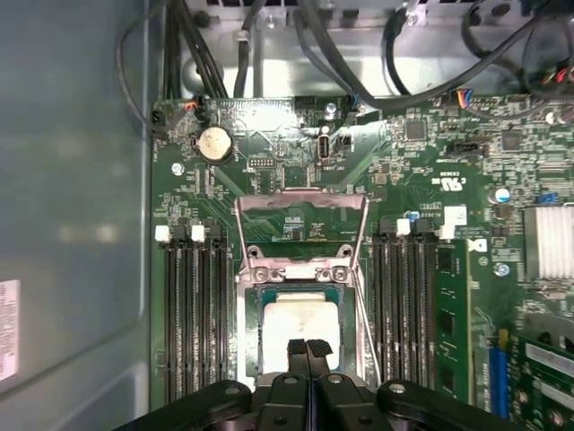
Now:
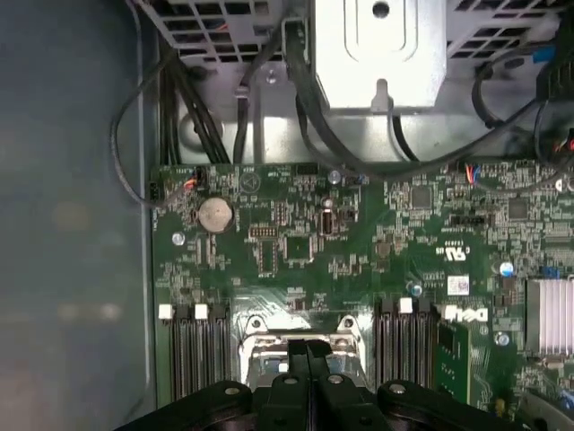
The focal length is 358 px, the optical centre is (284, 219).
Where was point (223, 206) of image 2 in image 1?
[223, 135]
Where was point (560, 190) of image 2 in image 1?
[551, 123]
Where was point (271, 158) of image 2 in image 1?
[270, 95]
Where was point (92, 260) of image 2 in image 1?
[93, 153]
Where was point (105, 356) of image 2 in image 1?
[100, 256]
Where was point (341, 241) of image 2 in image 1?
[338, 171]
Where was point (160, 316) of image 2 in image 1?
[157, 238]
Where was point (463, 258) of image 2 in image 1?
[459, 188]
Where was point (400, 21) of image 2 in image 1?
out of view
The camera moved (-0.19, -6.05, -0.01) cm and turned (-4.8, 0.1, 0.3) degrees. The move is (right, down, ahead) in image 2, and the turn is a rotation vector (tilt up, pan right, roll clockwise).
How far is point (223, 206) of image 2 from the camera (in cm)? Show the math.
In image 1: (223, 135)
Lens distortion: small
Without the rotation = (223, 135) rotated by (4.8, -0.1, -0.3) degrees = (220, 103)
Disparity in y = 103 - 206 = -103 px
Pixels from centre = 103 - 219 = -116 px
Depth = (focal length * move down - pixels from centre * move ahead) / disparity = (358 * (-6.05) - (-116) * (-0.01)) / (-103) = (-2165.9 - 1.16) / (-103) = -2167.06 / (-103) = 21.0 cm
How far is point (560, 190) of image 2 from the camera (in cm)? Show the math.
In image 1: (551, 123)
Lens distortion: small
Without the rotation = (551, 123) rotated by (4.8, -0.1, -0.3) degrees = (557, 89)
Disparity in y = 89 - 190 = -101 px
Pixels from centre = 89 - 219 = -130 px
Depth = (focal length * move down - pixels from centre * move ahead) / disparity = (358 * (-6.05) - (-130) * (-0.01)) / (-101) = (-2165.9 - 1.3) / (-101) = -2167.2 / (-101) = 21.5 cm
